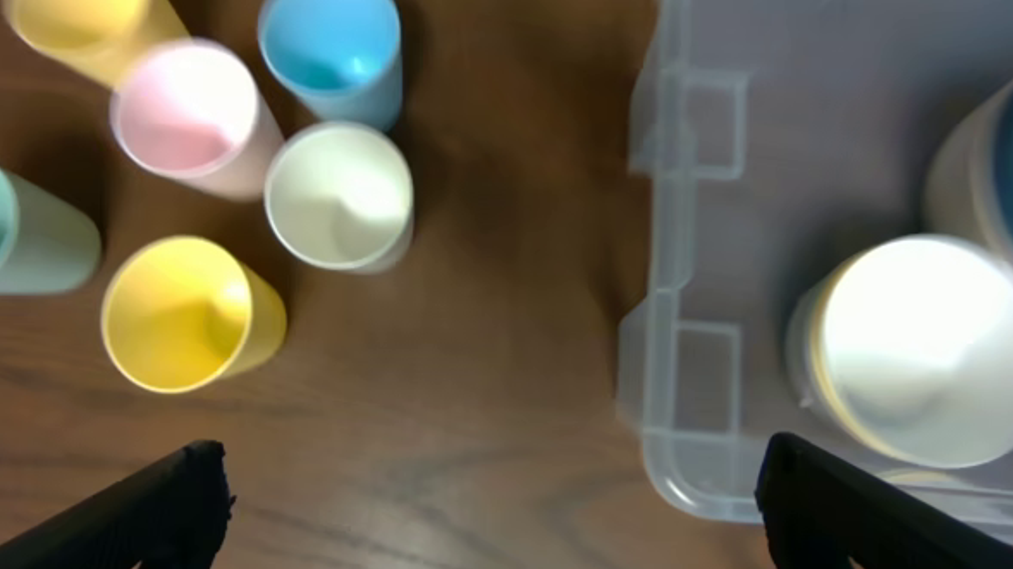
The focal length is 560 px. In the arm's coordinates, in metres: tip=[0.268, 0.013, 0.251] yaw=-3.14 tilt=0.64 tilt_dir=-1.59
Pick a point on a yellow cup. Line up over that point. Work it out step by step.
Yellow cup: at (193, 318)
Spot straight below the gripper: (472, 398)
Error right in the picture ≈ -0.174 m
Error up in the picture ≈ 0.047 m
Picture right, in the arm's axes = (cos(yaw), sin(yaw)) = (cos(-3.14), sin(-3.14)) = (-1.000, -0.002)
Picture up, in the arm's axes = (-sin(yaw), cos(yaw)) = (0.002, -1.000)
Move = error right × picture right + error up × picture up = -0.174 × (-1.000, -0.002) + 0.047 × (0.002, -1.000) = (0.174, -0.047) m
New position = tip + move = (0.268, 0.013) + (0.174, -0.047) = (0.442, -0.034) m
Distance to move = √(0.174² + (-0.047)²) = 0.180 m
Already lined up (within 0.02 m)? 0.180 ≥ 0.02, so no
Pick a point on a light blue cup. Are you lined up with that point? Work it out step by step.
Light blue cup: at (14, 243)
Spot straight below the gripper: (472, 398)
Error right in the picture ≈ -0.240 m
Error up in the picture ≈ 0.080 m
Picture right, in the arm's axes = (cos(yaw), sin(yaw)) = (cos(-3.14), sin(-3.14)) = (-1.000, -0.002)
Picture up, in the arm's axes = (-sin(yaw), cos(yaw)) = (0.002, -1.000)
Move = error right × picture right + error up × picture up = -0.240 × (-1.000, -0.002) + 0.080 × (0.002, -1.000) = (0.240, -0.080) m
New position = tip + move = (0.268, 0.013) + (0.240, -0.080) = (0.508, -0.067) m
Distance to move = √(0.240² + (-0.080)²) = 0.253 m
Lined up (within 0.02 m)? 0.253 ≥ 0.02, so no
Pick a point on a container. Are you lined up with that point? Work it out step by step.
Container: at (824, 61)
Spot straight below the gripper: (472, 398)
Error right in the picture ≈ 0.246 m
Error up in the picture ≈ 0.235 m
Picture right, in the arm's axes = (cos(yaw), sin(yaw)) = (cos(-3.14), sin(-3.14)) = (-1.000, -0.002)
Picture up, in the arm's axes = (-sin(yaw), cos(yaw)) = (0.002, -1.000)
Move = error right × picture right + error up × picture up = 0.246 × (-1.000, -0.002) + 0.235 × (0.002, -1.000) = (-0.246, -0.235) m
New position = tip + move = (0.268, 0.013) + (-0.246, -0.235) = (0.022, -0.222) m
Distance to move = √((-0.246)² + (-0.235)²) = 0.340 m
Lined up (within 0.02 m)? 0.340 ≥ 0.02, so no
